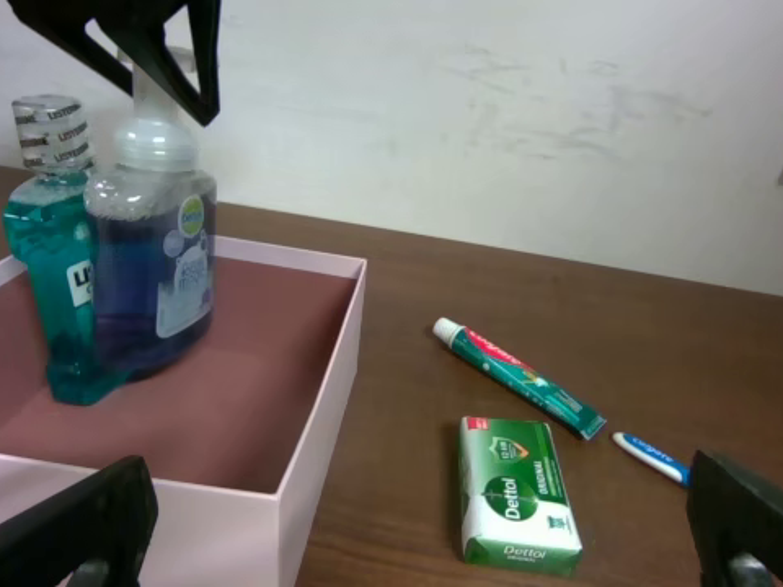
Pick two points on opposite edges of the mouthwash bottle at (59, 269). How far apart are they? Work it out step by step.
Real size ≈ 17.4 cm
Edges: (34, 97), (79, 404)
Apparent size = √((79 − 34)² + (404 − 97)²) = 310 px
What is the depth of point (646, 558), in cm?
28.4
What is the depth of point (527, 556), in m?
0.257
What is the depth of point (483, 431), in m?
0.315
